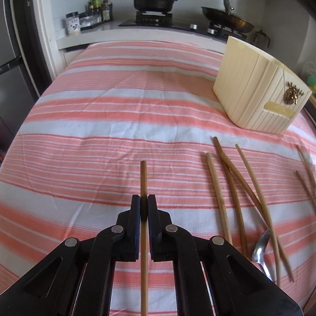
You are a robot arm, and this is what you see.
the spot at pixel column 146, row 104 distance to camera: 0.215 m
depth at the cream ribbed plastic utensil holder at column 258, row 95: 0.166 m
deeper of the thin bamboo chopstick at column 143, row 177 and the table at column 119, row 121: the table
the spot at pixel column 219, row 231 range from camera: 0.132 m
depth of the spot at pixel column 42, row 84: 0.467 m
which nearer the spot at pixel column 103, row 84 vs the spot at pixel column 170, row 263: the spot at pixel column 170, row 263
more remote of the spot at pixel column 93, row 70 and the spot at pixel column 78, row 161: the spot at pixel column 93, row 70
